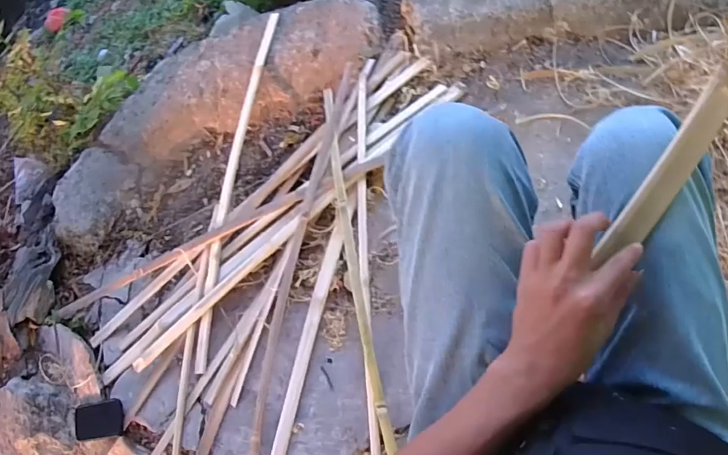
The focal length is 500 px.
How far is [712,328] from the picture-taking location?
1.165 ft

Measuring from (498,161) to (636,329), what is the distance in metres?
0.198

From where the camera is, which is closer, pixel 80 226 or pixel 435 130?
pixel 435 130

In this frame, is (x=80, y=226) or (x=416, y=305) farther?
(x=80, y=226)

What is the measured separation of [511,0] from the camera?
1.017 metres

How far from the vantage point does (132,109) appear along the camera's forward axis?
1194mm

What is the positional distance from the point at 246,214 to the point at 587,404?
2.732 feet

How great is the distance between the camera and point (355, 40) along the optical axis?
3.648 ft

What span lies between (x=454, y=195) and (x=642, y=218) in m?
0.165

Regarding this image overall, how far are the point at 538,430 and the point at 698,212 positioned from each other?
0.238 meters

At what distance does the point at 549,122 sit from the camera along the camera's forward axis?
3.179 ft

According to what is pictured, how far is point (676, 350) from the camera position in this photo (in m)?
0.362

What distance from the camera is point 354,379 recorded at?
0.851 metres

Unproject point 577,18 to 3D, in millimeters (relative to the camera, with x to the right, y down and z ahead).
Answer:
(476, -488, 996)

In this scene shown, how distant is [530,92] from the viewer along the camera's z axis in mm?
998

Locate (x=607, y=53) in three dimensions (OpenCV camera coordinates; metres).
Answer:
(0.540, -0.401, 0.980)

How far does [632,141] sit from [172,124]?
44.00 inches

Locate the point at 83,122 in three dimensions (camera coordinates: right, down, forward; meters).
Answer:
(-0.818, -0.274, 1.228)

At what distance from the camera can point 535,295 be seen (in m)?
0.351

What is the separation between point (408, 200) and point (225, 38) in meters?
0.961
